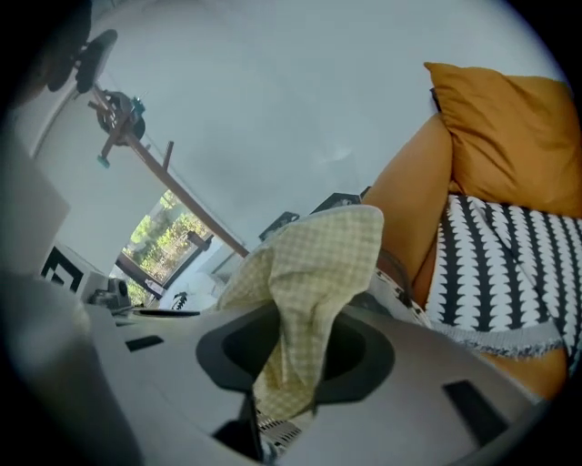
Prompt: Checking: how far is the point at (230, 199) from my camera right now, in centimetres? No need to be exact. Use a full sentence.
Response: The camera depth at the point at (230, 199) is 82 centimeters.

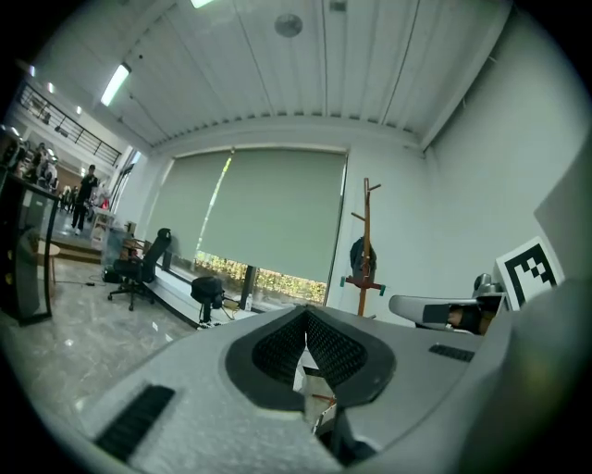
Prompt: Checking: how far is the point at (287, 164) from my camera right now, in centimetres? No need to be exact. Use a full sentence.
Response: The camera depth at the point at (287, 164) is 170 centimeters.

